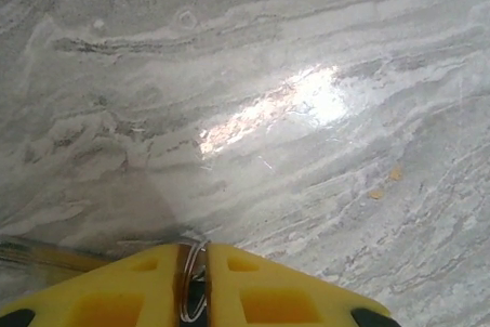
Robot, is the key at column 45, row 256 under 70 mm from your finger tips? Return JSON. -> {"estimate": true}
